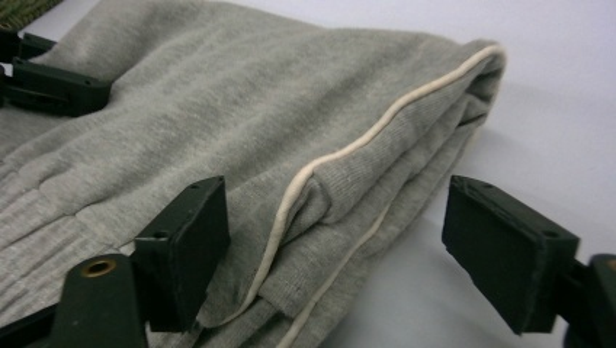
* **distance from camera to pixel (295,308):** 9 cm
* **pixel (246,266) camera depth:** 8 cm
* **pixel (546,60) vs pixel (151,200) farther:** pixel (546,60)
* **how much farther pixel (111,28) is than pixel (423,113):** 8 cm
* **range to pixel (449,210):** 9 cm
